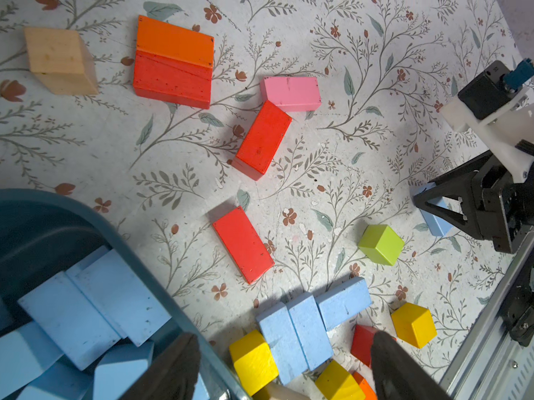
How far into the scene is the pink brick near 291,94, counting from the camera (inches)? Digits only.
9.1
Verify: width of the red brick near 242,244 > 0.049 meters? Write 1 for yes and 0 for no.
0
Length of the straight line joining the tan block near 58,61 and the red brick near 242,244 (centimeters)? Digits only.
17.1
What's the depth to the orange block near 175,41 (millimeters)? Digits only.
197
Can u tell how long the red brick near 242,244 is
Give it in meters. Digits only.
0.058
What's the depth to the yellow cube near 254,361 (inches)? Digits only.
7.6
